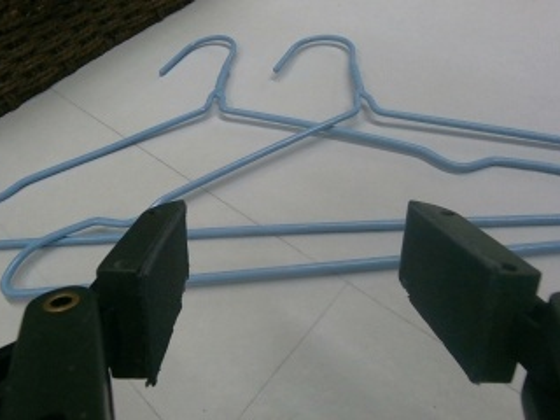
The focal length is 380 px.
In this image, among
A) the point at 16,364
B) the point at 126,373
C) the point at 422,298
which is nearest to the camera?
the point at 16,364

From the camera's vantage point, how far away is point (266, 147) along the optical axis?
228 mm

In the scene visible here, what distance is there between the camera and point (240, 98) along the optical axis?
0.264 metres

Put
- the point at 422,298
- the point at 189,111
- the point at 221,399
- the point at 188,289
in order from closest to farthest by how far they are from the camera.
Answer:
the point at 422,298 → the point at 221,399 → the point at 188,289 → the point at 189,111

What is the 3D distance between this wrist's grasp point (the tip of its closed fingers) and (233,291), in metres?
0.075

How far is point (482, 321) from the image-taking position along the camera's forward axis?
0.242 feet

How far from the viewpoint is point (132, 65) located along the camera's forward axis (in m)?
0.307

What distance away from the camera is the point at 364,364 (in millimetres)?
152

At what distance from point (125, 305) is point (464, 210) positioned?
0.172 metres

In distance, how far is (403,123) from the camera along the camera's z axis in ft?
0.765

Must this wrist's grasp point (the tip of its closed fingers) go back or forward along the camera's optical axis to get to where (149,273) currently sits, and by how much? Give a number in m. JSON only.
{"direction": "back", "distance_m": 0.043}

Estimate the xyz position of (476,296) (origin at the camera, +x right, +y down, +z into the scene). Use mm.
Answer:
(38, 17, 75)

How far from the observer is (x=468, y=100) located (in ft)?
0.786

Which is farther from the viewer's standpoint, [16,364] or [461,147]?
[461,147]

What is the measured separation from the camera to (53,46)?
289mm

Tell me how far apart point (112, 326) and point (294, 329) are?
0.348 feet

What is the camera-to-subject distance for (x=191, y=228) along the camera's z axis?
201 millimetres

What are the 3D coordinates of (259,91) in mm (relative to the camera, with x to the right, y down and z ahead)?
(-15, -83, 267)

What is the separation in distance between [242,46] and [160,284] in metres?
0.274

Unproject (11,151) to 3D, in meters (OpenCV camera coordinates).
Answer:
(-0.189, -0.041, 0.256)

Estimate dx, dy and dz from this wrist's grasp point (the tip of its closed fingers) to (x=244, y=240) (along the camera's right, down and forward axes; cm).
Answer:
(-2.1, 0.9, 8.0)

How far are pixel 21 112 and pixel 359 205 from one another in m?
0.265

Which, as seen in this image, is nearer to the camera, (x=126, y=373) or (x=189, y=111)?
(x=126, y=373)

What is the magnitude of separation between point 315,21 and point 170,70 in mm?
127

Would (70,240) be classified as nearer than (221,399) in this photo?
No

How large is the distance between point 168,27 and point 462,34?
0.244 metres

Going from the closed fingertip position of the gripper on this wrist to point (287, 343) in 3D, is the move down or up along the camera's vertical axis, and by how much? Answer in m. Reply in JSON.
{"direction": "down", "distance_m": 0.050}
